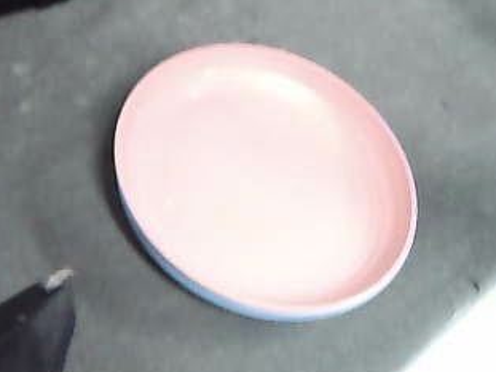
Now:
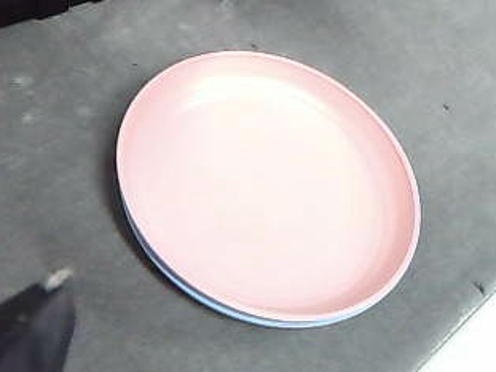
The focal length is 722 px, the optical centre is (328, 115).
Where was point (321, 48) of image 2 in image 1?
[320, 44]
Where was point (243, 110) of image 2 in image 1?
[241, 104]
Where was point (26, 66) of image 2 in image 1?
[24, 55]
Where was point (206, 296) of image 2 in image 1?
[201, 287]
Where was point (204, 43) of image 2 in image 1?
[205, 36]
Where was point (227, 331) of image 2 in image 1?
[221, 322]
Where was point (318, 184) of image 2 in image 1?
[314, 178]
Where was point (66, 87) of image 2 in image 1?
[64, 76]
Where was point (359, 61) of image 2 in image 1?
[358, 57]
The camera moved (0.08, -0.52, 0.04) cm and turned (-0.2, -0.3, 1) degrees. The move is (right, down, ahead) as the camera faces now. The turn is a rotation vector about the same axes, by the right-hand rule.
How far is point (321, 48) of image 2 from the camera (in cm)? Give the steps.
Match in image 1: (320, 44)
Lens distortion: small
Corrected for the turn = (320, 44) rotated by (0.2, 0.3, -1) degrees = (323, 42)
Disparity in y = 42 − 48 = -6 px, too small to triangulate
Depth ≈ 59.7 cm
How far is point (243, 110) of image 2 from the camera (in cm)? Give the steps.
Match in image 1: (241, 104)
Lens distortion: small
Corrected for the turn = (241, 104) rotated by (0.2, 0.3, -1) degrees = (245, 103)
Disparity in y = 103 − 110 = -7 px, too small to triangulate
Depth ≈ 51.5 cm
